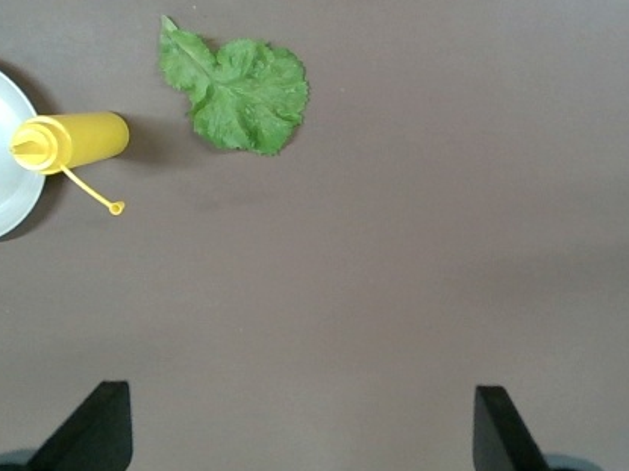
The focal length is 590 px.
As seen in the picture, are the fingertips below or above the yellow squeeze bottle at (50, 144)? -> The fingertips appear below the yellow squeeze bottle at (50, 144) in the picture.
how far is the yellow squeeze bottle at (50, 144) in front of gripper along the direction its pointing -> Approximately 30.5 cm.
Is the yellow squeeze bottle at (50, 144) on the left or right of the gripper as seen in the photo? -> I'm going with left.
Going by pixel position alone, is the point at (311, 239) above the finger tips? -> Yes.
